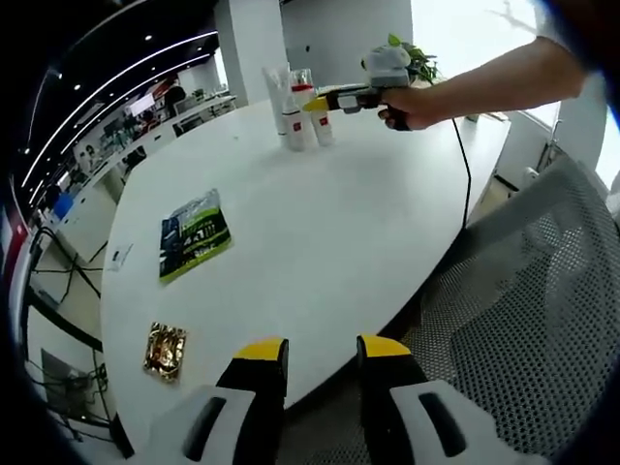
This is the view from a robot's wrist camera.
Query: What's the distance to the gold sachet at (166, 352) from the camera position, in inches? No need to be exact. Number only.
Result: 6
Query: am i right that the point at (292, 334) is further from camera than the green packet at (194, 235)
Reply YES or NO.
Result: NO
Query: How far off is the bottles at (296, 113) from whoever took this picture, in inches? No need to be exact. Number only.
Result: 12
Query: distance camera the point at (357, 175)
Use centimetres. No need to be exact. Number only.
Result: 29
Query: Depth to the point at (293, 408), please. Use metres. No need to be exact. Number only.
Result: 0.12
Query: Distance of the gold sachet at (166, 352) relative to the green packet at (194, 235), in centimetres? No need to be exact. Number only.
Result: 16
